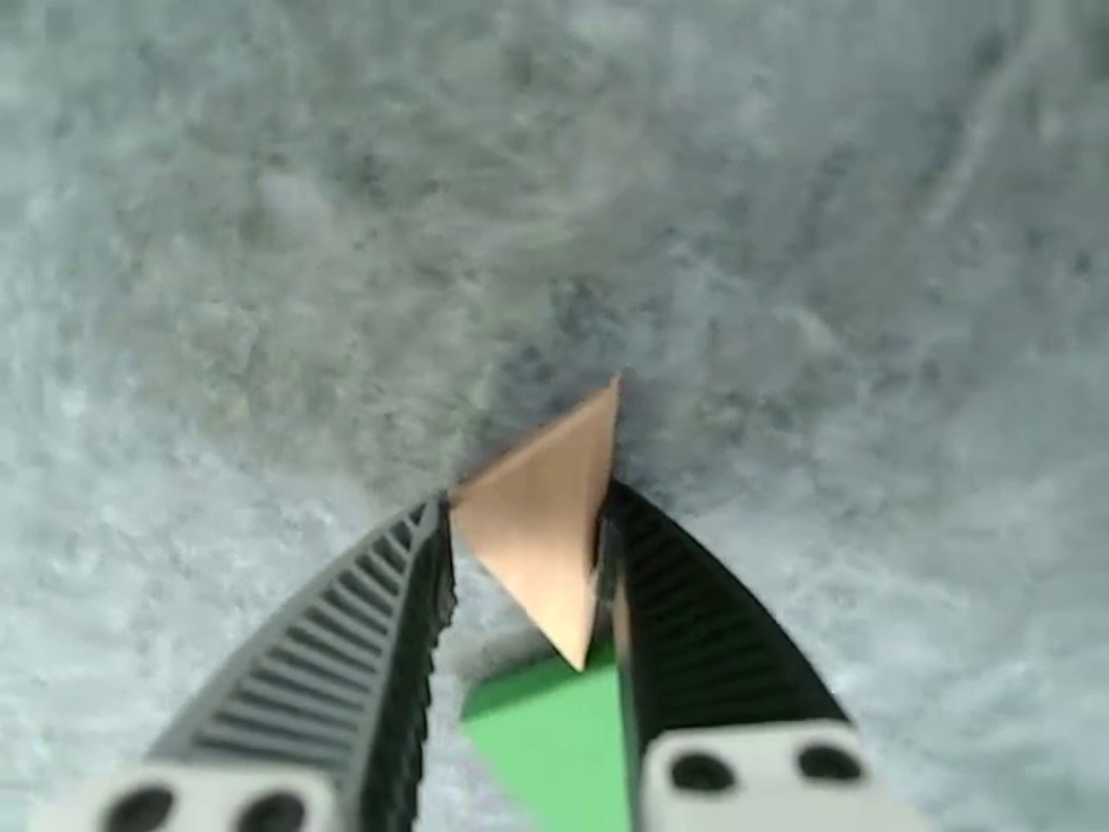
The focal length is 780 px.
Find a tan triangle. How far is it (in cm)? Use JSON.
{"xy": [544, 520], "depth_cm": 11.7}
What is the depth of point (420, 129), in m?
0.102
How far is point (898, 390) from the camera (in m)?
0.109
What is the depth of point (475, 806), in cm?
15.4
